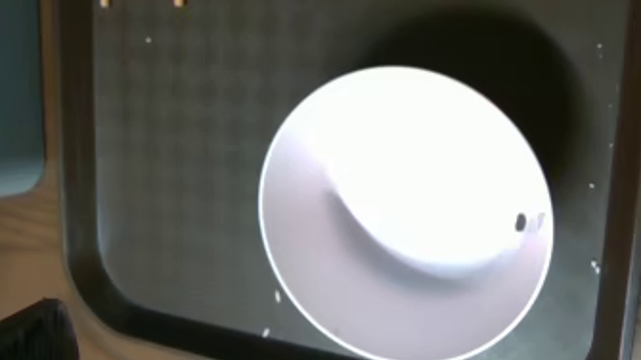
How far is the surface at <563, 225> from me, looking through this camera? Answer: The camera is 26.1 centimetres from the surface at <563, 225>.
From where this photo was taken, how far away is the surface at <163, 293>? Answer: The camera is 36.3 centimetres from the surface at <163, 293>.
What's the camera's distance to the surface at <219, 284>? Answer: I'd estimate 34.5 centimetres.
